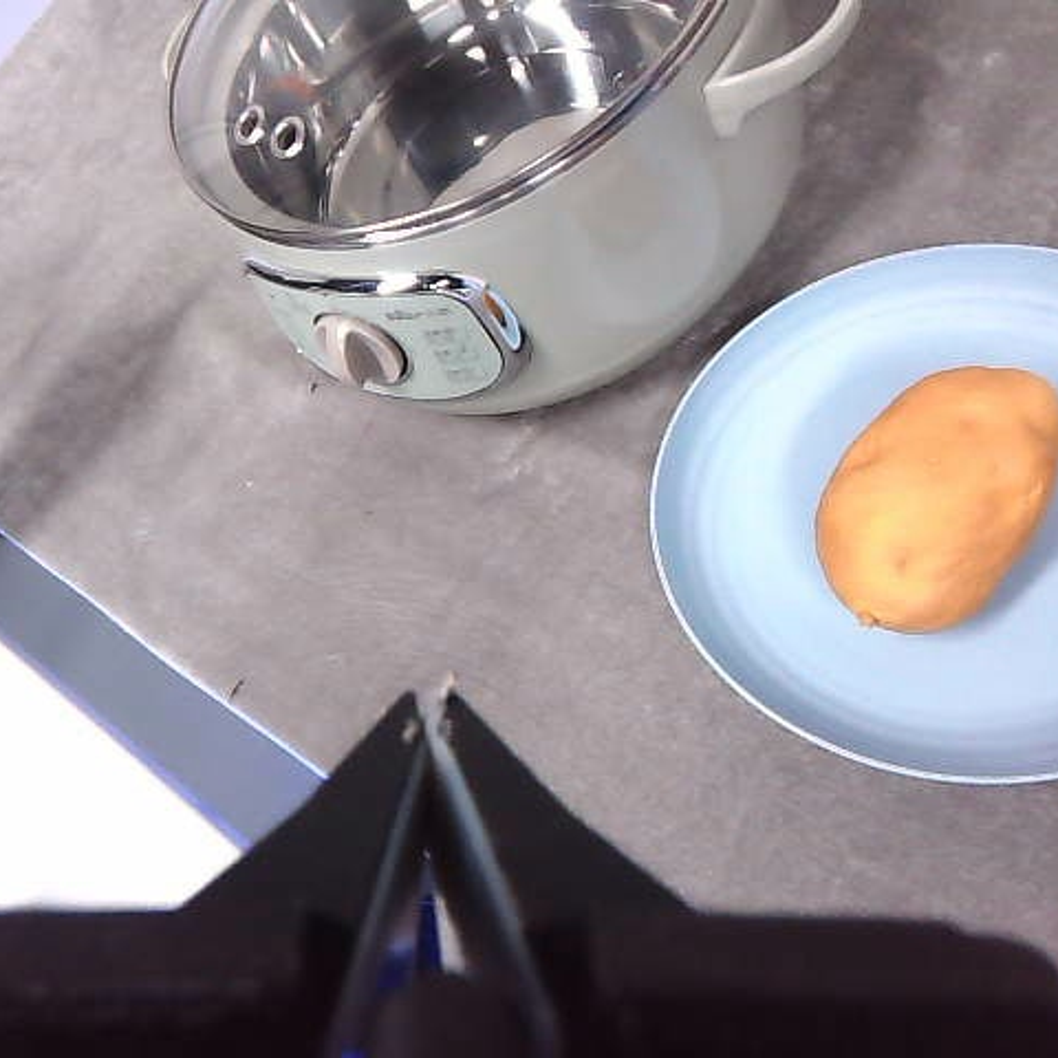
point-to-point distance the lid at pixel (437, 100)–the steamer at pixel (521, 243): 7.9 inches
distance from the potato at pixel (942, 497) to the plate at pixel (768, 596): 3.1 inches
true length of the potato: 3.7 inches
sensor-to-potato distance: 12.0 inches
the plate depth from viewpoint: 14.5 inches
